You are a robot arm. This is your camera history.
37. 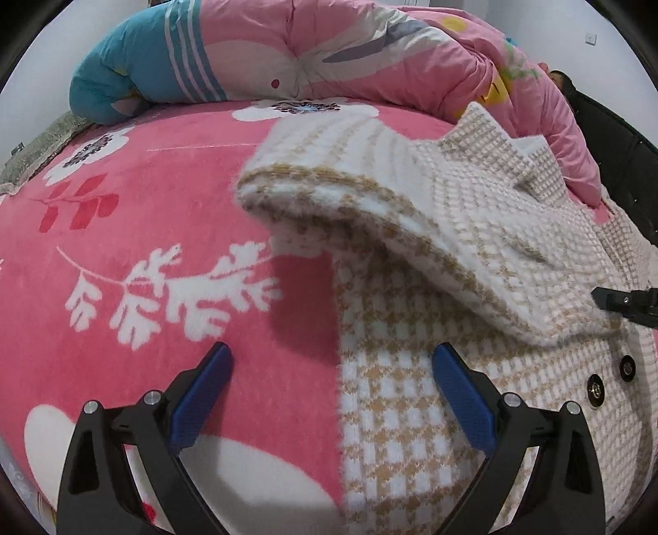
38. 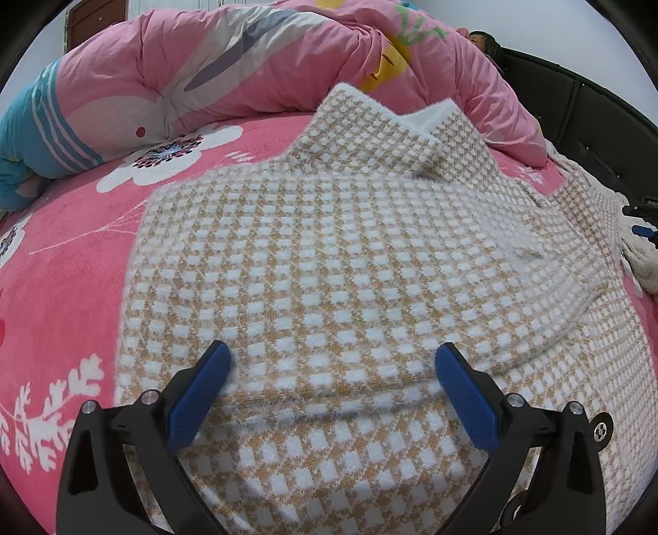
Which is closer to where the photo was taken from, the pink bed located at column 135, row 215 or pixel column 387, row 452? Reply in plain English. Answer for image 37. That's pixel column 387, row 452.
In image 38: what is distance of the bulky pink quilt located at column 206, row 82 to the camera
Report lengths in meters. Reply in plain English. Around 0.298 metres.
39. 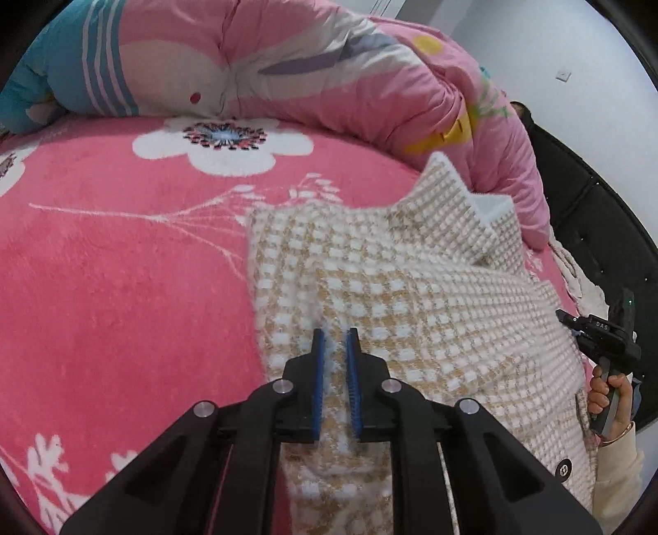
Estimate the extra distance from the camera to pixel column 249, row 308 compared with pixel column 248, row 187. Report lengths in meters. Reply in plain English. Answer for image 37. Estimated 0.038 metres.
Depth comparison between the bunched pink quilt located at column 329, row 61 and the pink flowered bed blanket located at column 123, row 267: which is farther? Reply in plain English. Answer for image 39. The bunched pink quilt is further.
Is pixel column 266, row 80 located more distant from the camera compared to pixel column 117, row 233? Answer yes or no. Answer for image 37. Yes
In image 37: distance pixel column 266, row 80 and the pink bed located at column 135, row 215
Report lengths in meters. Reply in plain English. Around 0.394 metres.
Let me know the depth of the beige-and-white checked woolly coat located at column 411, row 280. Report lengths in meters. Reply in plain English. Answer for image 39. About 0.157 metres.
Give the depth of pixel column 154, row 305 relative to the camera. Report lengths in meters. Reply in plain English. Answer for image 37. It's 0.114 metres away.
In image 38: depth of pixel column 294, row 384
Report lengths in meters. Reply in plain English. I'd say 0.098 metres.
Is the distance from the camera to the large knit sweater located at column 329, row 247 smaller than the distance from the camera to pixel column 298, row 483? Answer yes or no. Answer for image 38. No
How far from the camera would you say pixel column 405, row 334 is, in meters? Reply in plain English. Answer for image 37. Approximately 0.117 metres.
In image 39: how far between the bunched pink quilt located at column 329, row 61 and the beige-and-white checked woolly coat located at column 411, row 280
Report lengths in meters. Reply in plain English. The distance is about 0.356 metres.
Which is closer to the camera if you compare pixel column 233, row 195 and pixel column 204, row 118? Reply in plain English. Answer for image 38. Pixel column 233, row 195 is in front.
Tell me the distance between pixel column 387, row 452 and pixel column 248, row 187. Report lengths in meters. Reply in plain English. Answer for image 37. That's roughly 0.115 metres.
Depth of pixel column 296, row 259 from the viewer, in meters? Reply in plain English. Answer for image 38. The camera is 0.138 metres from pixel column 296, row 259.
